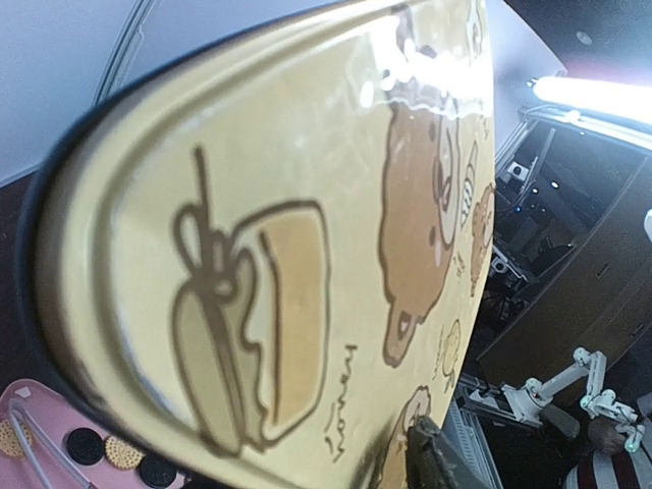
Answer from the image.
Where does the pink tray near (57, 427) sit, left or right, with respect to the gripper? Left, that's it.
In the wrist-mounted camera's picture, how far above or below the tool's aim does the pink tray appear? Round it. Looks like 21 cm down.
